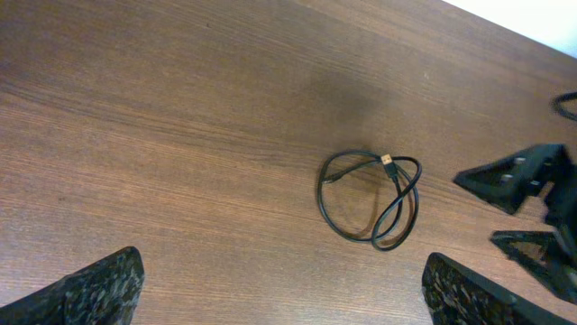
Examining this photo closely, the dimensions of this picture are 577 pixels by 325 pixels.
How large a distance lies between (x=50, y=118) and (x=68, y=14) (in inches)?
5.47

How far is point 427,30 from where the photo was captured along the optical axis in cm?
55.3

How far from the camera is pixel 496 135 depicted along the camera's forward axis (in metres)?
0.536

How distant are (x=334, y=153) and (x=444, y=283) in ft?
1.117

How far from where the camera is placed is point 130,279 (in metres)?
0.087

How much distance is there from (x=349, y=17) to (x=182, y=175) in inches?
15.06

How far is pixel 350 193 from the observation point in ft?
1.355

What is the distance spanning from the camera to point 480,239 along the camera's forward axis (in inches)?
18.16

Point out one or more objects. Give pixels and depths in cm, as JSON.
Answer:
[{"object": "coil", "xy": [376, 240], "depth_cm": 39.0}]

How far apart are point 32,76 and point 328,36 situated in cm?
40.0

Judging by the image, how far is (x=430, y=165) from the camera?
1.541 feet

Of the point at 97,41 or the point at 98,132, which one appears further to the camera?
the point at 97,41

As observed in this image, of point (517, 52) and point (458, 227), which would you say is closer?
point (458, 227)

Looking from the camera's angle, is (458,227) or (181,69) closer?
(181,69)

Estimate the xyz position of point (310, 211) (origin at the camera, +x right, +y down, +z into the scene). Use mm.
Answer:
(28, 64, 388)

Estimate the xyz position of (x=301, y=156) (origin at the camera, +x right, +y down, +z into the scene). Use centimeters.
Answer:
(1.7, -0.9, 40.5)

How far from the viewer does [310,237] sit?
0.379 meters

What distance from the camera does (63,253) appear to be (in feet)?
0.971
